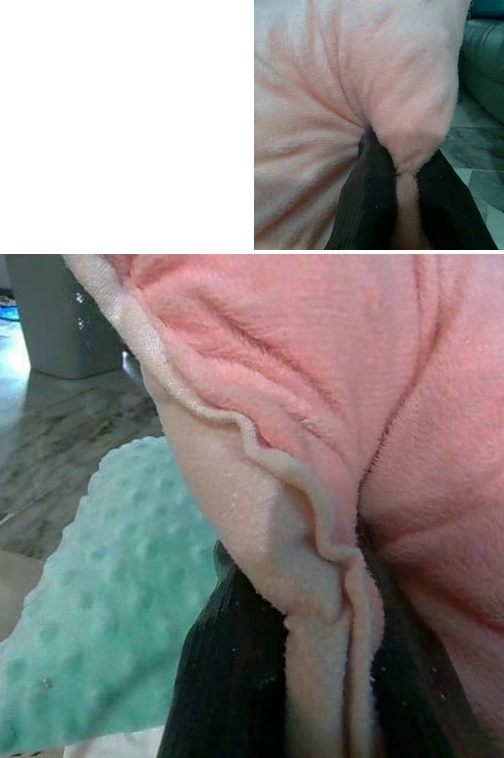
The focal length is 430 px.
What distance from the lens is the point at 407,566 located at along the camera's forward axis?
8.2 centimetres

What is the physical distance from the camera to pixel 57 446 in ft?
3.660

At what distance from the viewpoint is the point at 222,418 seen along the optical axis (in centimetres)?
6.3

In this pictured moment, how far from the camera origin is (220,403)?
6.4 centimetres

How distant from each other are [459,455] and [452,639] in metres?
0.034

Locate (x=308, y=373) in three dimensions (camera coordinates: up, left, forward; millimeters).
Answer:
(21, -9, 66)

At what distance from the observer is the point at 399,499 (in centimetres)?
8.1

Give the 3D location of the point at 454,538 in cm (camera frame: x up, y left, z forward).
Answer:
(-0.6, -3.7, 7.7)

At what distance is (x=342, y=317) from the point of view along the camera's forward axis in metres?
0.068

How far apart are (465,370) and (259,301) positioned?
4.0 cm

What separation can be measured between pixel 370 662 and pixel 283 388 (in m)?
0.042

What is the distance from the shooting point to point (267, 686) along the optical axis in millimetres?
56

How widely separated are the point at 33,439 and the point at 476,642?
1.239m

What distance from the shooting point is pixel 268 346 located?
66mm

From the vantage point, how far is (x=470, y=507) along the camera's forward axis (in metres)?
0.075

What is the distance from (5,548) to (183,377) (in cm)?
84.6

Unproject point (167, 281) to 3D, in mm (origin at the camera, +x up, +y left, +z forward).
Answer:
(35, 13, 67)
